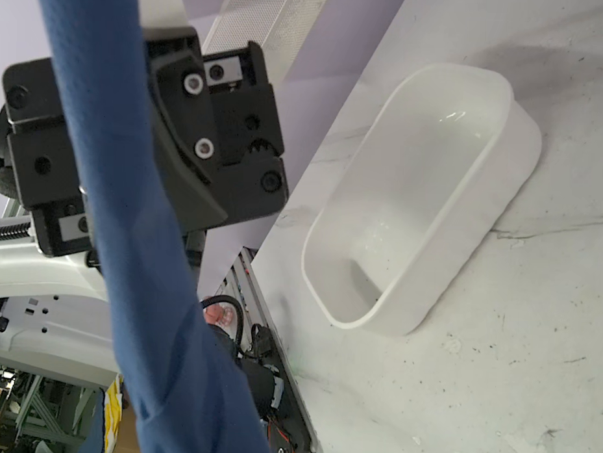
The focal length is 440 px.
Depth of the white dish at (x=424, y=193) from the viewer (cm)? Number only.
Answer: 49
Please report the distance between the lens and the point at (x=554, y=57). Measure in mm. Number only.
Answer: 427
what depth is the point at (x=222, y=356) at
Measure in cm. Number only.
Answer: 10
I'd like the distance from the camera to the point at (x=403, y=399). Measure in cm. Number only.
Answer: 41
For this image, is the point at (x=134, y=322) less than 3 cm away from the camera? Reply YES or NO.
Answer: NO
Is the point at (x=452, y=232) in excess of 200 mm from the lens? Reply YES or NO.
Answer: YES
